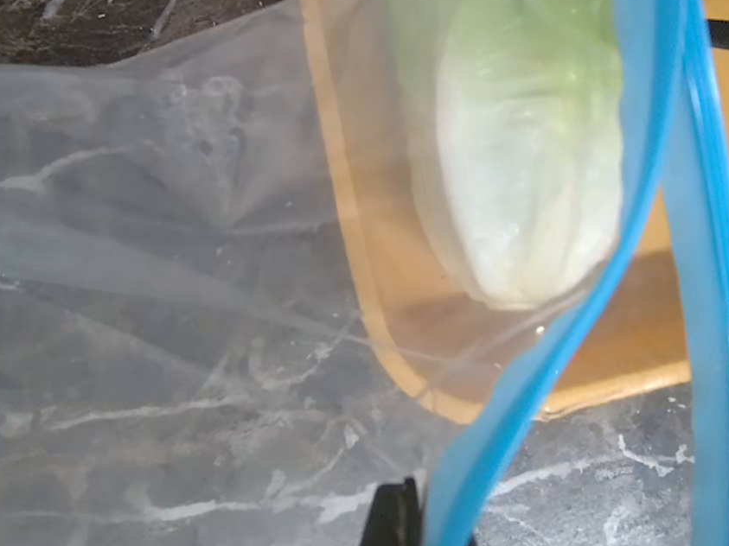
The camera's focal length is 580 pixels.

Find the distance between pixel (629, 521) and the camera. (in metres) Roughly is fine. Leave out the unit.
0.30

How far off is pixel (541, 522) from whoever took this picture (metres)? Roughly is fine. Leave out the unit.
0.29

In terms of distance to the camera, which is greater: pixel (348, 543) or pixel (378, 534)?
pixel (348, 543)

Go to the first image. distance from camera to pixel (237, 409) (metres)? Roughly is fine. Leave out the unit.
0.29

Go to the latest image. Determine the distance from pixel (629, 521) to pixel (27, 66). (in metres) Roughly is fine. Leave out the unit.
0.37

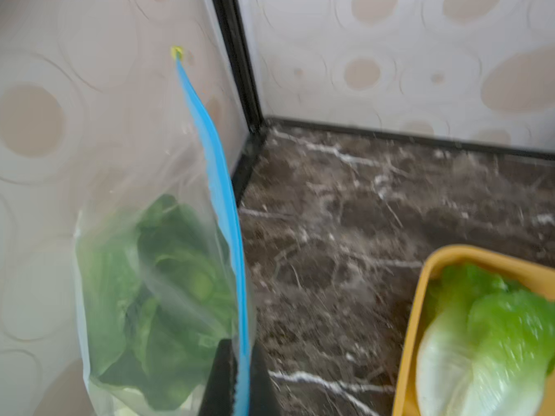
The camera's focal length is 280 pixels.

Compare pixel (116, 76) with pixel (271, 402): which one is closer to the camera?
pixel (271, 402)

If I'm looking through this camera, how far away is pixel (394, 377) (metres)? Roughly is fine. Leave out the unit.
0.39

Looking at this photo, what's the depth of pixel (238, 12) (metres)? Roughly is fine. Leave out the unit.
0.43

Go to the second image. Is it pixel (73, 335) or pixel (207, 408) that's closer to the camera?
pixel (207, 408)

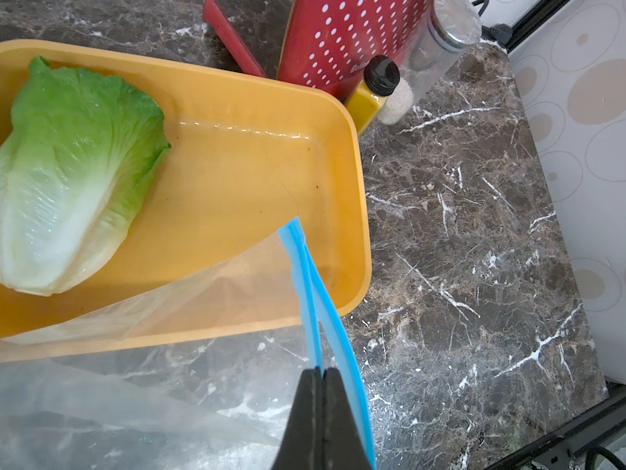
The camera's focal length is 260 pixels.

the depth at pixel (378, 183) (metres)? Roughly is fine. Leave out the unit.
0.40

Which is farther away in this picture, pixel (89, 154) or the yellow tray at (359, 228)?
yellow tray at (359, 228)

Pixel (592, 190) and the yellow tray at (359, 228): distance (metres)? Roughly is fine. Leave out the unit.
0.56

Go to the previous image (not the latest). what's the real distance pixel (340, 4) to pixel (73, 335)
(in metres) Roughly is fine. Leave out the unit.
0.54

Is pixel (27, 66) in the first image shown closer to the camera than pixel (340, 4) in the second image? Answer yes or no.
Yes.

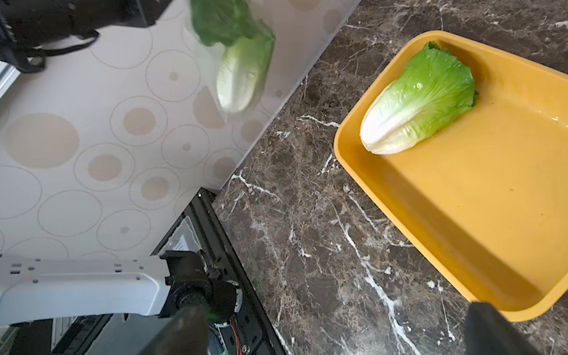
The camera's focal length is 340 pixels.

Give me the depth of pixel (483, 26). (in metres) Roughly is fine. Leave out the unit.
0.50

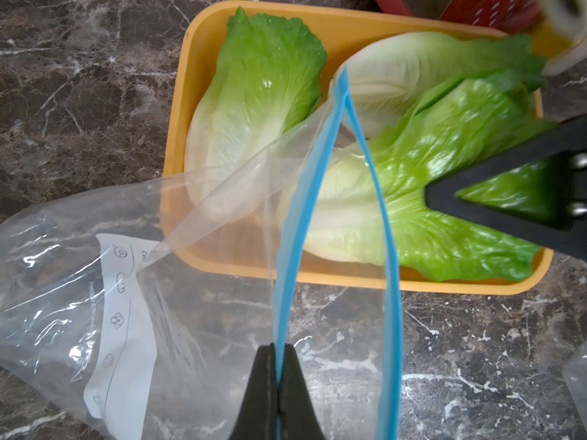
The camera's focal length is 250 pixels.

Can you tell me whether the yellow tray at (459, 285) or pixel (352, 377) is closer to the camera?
yellow tray at (459, 285)

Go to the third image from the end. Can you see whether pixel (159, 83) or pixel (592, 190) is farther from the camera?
pixel (592, 190)

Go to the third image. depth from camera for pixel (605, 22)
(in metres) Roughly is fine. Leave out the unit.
0.48

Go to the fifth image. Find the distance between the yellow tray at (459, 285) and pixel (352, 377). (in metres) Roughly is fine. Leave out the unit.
0.14

